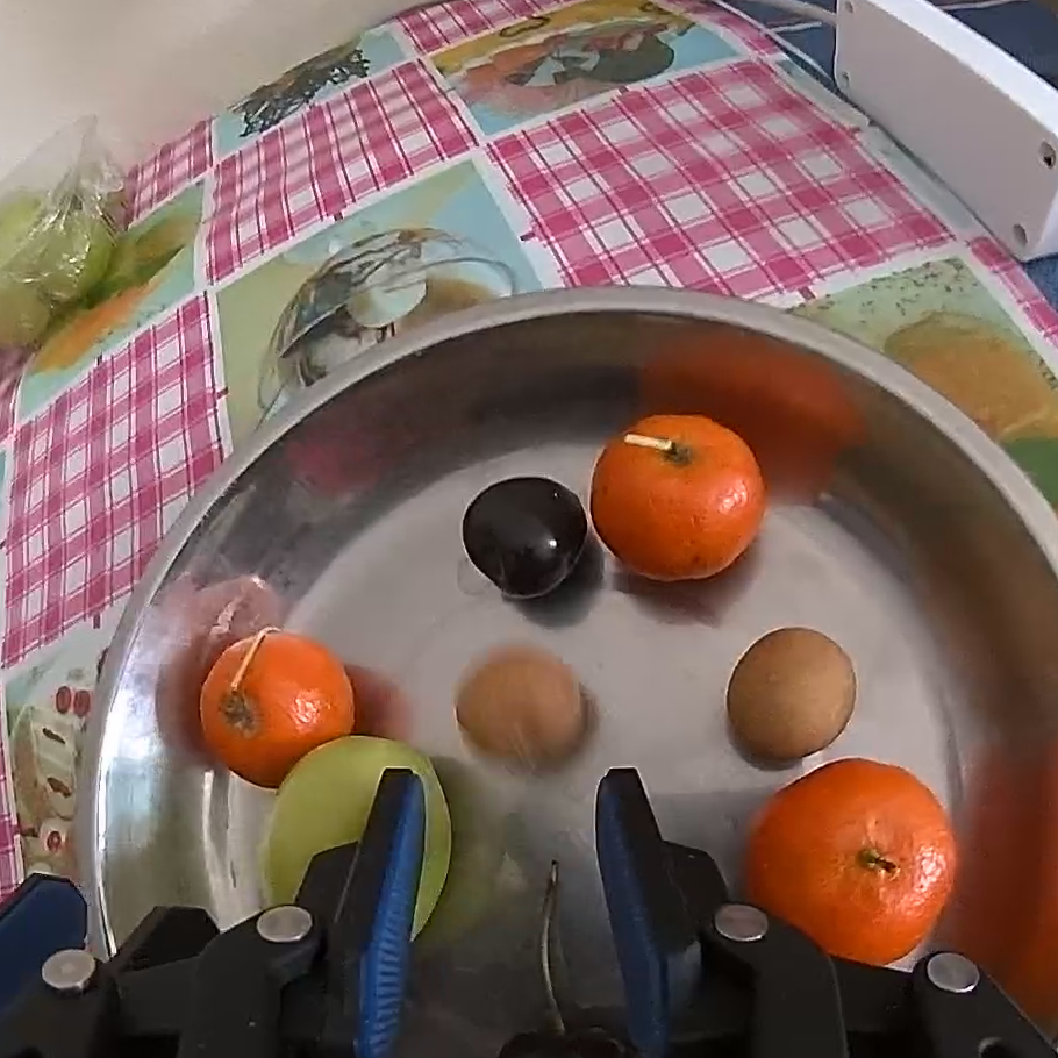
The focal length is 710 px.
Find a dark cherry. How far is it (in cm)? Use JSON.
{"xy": [522, 529], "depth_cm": 15.1}
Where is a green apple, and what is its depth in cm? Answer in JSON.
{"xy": [322, 802], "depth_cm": 13.1}
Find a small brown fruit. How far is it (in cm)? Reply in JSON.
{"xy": [794, 681], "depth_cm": 12.3}
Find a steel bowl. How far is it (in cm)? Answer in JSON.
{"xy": [903, 540], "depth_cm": 13.4}
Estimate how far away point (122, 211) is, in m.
0.30
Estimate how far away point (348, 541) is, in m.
0.18
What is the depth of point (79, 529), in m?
0.23
